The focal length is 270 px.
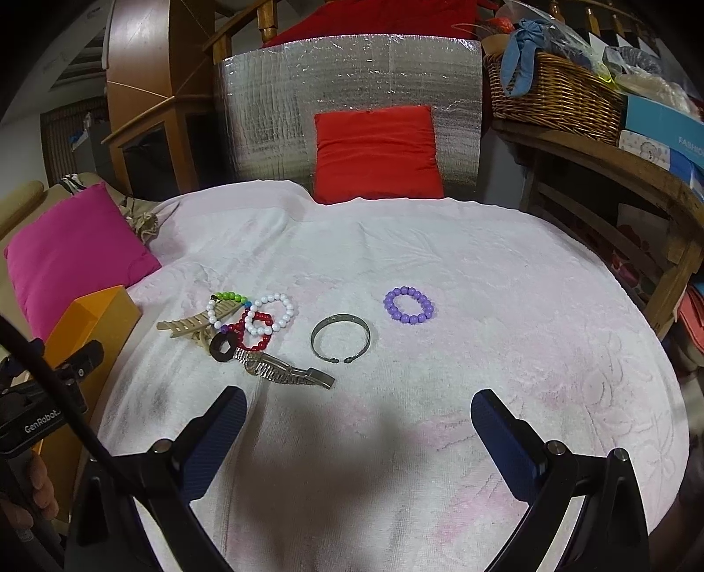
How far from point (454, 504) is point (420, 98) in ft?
3.47

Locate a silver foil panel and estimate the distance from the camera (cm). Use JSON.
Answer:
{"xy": [352, 101], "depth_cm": 74.9}

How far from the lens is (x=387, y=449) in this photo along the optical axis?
0.617ft

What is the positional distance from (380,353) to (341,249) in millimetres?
229

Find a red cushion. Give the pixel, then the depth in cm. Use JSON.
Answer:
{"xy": [376, 154], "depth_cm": 73.1}

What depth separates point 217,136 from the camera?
2.695 ft

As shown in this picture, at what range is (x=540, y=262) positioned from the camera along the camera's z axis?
1.248ft

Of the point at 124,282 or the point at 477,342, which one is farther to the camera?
the point at 124,282

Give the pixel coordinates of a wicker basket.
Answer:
(555, 95)

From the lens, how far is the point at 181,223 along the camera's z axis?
562 millimetres

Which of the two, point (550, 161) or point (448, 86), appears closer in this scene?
point (448, 86)

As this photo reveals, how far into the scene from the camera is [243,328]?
0.31m

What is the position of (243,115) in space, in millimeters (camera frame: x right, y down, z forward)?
(-435, -752, 779)

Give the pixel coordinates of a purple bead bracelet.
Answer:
(408, 305)

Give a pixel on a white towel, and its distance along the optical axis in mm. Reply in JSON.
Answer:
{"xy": [484, 273], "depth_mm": 357}

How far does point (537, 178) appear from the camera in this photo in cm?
81.1

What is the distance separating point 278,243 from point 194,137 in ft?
2.34

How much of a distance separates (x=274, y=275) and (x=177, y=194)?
30.96 inches

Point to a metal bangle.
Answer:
(340,338)

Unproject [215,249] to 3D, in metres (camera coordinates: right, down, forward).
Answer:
(-0.305, -0.130, 0.520)

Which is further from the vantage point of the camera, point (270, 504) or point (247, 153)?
point (247, 153)

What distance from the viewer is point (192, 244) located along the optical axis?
565 mm

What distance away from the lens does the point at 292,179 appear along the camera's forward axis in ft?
3.20
